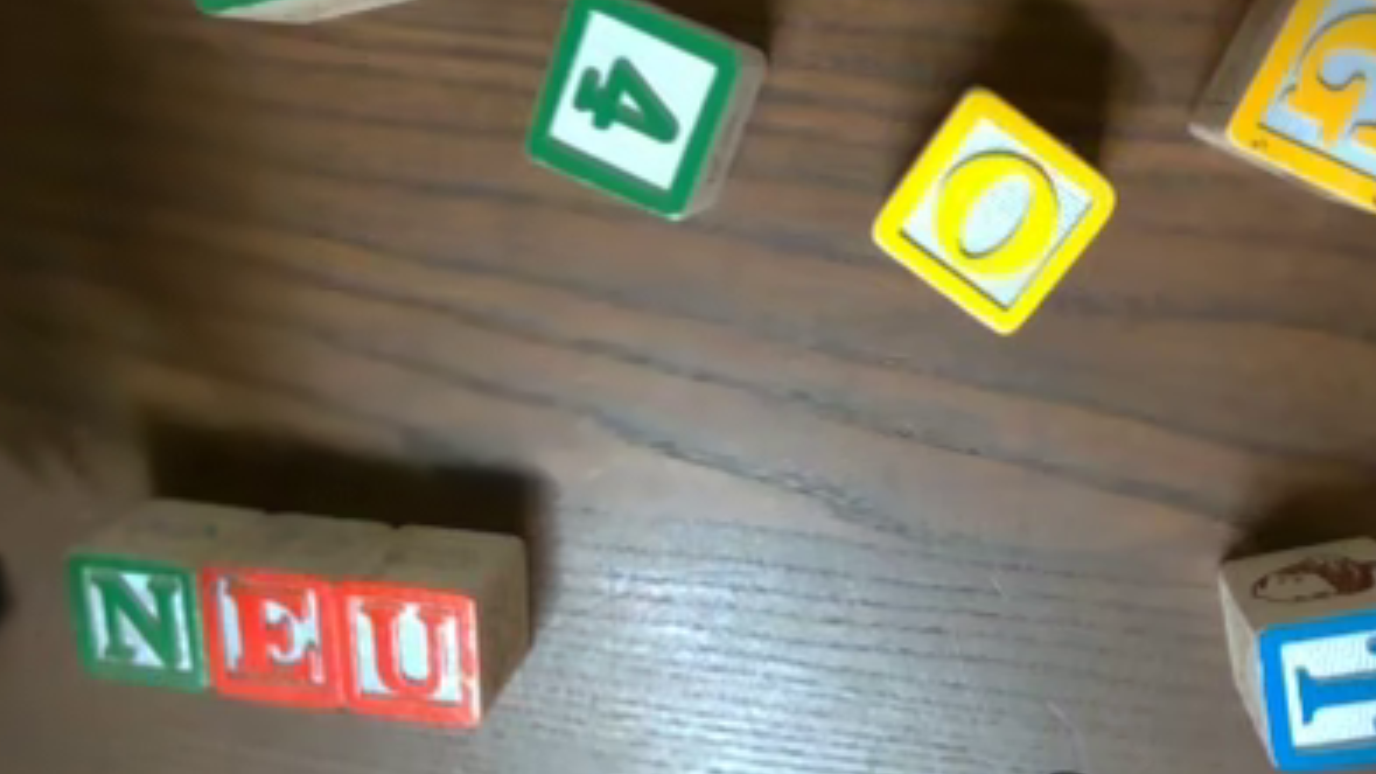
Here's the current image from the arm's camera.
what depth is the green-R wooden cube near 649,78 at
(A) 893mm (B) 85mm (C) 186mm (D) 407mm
C
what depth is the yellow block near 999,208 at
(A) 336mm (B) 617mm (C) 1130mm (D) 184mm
D
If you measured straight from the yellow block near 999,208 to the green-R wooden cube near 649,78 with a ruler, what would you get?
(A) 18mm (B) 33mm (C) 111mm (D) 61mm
D
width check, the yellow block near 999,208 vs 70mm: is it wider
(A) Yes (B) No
B
